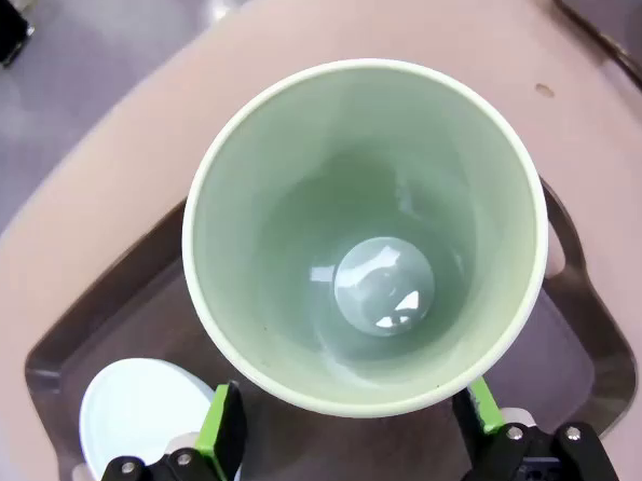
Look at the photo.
How far does the camera sit from point column 63, row 374?
[A] 33.5 in
[B] 17.8 in
[C] 9.4 in
[D] 63.2 in
C
Can you tell how far point column 540, row 307 is from the camera?
[A] 16.4 in
[B] 9.1 in
[C] 29.5 in
B
Depth estimate for point column 286, row 461, please.
[A] 8.6 in
[B] 5.0 in
A
How far back from the lens is point column 591, row 172?
[A] 10.1 in
[B] 15.9 in
A
How far apart, point to point, are point column 286, row 461 and point column 207, row 442?
[A] 11.9 in
[B] 6.0 in
B
Are the camera and point column 423, row 16 separated by more than 8 in?
[A] No
[B] Yes
B
What's the depth of point column 554, row 349 in this frame?
[A] 8.9 in
[B] 4.5 in
[C] 2.3 in
[D] 17.4 in
A
How far back from the lens is point column 207, row 442?
[A] 9.9 in
[B] 6.0 in
[C] 16.2 in
[D] 3.6 in
D
